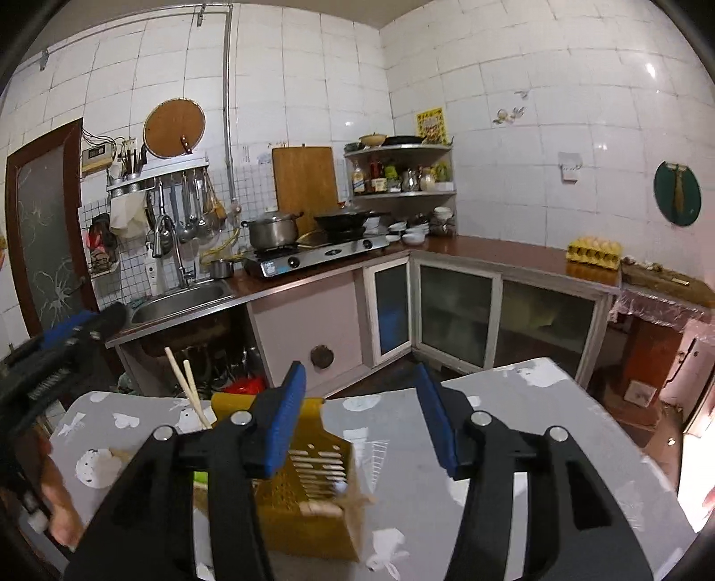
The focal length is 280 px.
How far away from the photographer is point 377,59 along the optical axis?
171.0 centimetres

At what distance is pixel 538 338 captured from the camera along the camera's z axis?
1045mm

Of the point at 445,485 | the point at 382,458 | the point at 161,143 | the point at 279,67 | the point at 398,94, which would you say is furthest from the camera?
the point at 398,94

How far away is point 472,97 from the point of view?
136.0cm

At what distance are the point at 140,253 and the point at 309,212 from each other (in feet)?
3.473

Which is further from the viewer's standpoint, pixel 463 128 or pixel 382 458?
pixel 463 128

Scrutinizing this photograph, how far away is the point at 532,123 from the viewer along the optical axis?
1.137 metres

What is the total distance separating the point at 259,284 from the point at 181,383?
941 mm

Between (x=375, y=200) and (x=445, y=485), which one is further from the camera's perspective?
(x=375, y=200)

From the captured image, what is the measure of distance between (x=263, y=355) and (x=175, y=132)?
1.287 meters

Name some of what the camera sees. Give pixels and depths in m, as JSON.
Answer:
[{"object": "grey patterned table", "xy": [525, 406], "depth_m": 0.344}]

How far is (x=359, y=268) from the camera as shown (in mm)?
1345

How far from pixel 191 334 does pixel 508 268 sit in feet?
4.421

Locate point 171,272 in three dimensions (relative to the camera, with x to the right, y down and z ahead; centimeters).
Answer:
(-101.5, -11.3, 124.7)

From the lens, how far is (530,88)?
1.034m

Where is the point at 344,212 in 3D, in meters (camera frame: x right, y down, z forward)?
(-0.071, -0.416, 1.381)

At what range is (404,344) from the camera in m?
1.659

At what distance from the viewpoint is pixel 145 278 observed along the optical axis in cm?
116.6
